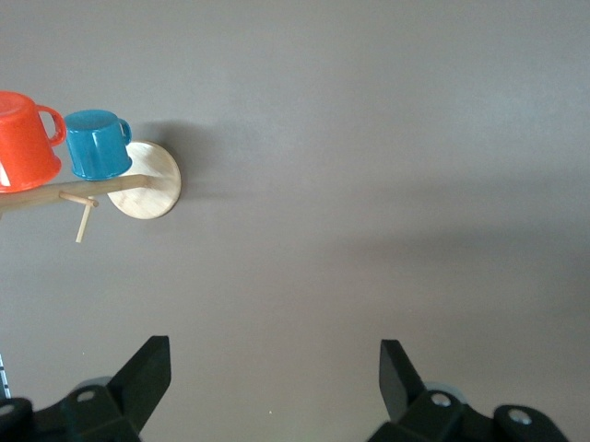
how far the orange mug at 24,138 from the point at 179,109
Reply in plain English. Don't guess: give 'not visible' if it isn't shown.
About 11.1 in, straight-line.

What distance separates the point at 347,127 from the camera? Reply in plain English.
It's about 22.1 in away.

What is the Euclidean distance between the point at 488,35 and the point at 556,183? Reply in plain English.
About 9.8 in, straight-line.

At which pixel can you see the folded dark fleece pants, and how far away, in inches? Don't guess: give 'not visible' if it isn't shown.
not visible

